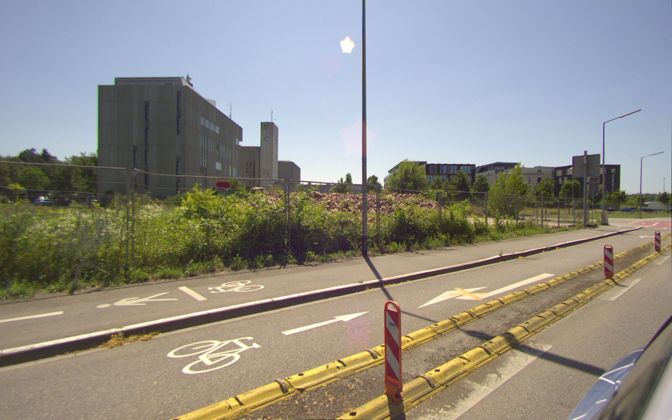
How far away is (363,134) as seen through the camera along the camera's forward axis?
32.1ft

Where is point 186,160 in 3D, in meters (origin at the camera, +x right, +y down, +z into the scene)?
(-28.76, -8.63, 68.93)

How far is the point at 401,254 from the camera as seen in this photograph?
10203 mm

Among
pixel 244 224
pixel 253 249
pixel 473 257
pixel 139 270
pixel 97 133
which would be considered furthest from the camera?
pixel 97 133

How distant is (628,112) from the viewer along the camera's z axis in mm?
27559

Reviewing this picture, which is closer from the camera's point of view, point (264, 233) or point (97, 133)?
point (264, 233)

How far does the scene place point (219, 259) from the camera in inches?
305

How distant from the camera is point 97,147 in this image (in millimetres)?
68946

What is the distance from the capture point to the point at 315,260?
8.67 meters

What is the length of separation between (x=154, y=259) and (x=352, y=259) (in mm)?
4641

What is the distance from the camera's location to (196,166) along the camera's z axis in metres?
73.4

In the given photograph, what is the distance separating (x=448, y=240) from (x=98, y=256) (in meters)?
10.6

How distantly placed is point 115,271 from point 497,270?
836 centimetres

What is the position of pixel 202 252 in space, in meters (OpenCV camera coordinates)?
(-2.75, 0.95, 7.39)

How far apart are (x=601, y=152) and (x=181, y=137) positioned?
66.3 metres

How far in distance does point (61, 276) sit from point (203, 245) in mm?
2511

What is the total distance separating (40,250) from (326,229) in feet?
20.2

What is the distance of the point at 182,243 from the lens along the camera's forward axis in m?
7.26

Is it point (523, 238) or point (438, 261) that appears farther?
point (523, 238)

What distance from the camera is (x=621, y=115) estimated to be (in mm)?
27990

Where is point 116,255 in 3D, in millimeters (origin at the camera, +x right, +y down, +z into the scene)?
(-3970, 886, 6425)

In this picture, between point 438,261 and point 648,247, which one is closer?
point 438,261

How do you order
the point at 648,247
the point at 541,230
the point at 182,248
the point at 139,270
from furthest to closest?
the point at 541,230, the point at 648,247, the point at 182,248, the point at 139,270
